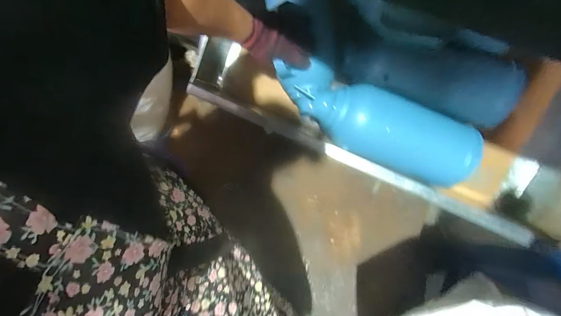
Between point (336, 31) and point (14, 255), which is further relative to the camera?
point (336, 31)

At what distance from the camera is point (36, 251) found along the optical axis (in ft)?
0.436

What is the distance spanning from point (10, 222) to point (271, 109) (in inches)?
25.38

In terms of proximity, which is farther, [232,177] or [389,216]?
[232,177]

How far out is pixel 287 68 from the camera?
22.71 inches

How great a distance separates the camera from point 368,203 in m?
0.768

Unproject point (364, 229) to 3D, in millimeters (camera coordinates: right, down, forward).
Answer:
(250, 214, 760)

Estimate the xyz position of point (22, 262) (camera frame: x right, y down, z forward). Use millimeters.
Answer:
(-131, 53, 130)

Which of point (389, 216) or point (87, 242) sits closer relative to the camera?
point (87, 242)

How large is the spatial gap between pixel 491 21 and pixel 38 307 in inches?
16.25

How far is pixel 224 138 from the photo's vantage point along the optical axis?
98.9cm

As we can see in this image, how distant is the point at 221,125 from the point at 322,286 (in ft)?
2.134

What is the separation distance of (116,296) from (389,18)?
2.029 ft

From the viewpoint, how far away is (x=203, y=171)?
982 millimetres

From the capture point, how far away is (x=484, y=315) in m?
0.436

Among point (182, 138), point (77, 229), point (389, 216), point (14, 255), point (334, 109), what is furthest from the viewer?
point (182, 138)

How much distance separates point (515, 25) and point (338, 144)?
1.137ft

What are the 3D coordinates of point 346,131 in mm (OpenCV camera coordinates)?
(141, -56, 547)

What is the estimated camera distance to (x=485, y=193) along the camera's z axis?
2.145 feet

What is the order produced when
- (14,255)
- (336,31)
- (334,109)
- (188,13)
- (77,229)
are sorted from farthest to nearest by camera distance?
1. (336,31)
2. (334,109)
3. (188,13)
4. (77,229)
5. (14,255)

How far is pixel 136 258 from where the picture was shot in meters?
0.181

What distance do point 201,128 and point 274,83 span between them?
394 millimetres

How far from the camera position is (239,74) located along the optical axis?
830 mm
